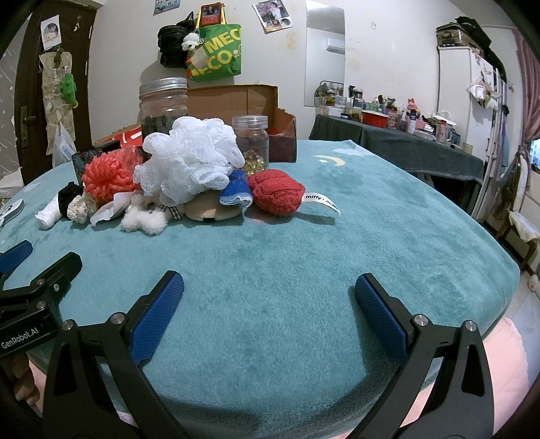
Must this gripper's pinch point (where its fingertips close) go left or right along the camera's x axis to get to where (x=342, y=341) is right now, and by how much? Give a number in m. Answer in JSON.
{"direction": "right", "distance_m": 0.033}

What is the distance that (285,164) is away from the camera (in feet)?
1.001

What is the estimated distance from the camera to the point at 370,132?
2.418 ft

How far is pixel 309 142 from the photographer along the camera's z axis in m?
0.489

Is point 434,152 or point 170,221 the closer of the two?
point 170,221

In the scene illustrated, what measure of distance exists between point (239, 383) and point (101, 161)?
0.643 feet

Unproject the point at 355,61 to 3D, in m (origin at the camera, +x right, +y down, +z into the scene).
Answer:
(0.627, -1.103, 1.093)

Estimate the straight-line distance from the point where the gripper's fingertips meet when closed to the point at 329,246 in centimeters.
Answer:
4.5

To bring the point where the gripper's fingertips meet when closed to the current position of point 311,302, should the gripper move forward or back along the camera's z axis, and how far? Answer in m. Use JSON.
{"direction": "back", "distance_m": 0.030}

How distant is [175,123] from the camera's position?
14.8cm

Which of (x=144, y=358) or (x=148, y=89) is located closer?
(x=144, y=358)

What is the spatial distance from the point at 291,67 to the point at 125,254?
4.740ft

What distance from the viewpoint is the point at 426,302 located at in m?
0.090

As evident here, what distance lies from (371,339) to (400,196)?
19.5cm

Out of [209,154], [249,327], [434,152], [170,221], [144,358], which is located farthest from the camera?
[434,152]

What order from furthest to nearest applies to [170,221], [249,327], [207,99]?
1. [207,99]
2. [170,221]
3. [249,327]

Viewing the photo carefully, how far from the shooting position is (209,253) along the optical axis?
131mm

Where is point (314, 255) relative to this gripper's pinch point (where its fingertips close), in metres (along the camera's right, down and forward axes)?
(0.029, -0.011, 0.002)

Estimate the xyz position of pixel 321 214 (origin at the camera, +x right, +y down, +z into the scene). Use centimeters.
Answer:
(4.6, -0.1, 17.6)

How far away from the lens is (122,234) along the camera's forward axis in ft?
0.463

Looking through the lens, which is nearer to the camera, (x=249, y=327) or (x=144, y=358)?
(x=144, y=358)

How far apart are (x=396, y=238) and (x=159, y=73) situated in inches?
62.50

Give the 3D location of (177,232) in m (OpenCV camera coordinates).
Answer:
(-0.070, 0.013, 0.150)

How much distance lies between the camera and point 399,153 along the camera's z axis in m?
0.788

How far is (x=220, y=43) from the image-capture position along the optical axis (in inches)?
33.86

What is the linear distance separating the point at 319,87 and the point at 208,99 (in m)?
1.069

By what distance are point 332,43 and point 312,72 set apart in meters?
0.293
